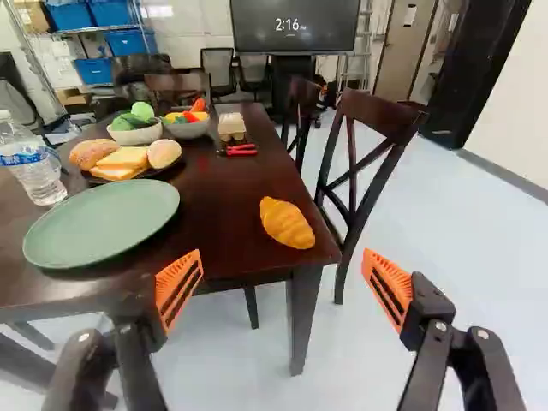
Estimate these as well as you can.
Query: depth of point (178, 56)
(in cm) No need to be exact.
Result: roughly 319 cm
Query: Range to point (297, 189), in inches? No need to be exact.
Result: roughly 19 in
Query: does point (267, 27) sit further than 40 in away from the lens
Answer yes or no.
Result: yes
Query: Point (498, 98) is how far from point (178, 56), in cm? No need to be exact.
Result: roughly 419 cm
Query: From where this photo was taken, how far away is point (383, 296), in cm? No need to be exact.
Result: roughly 15 cm
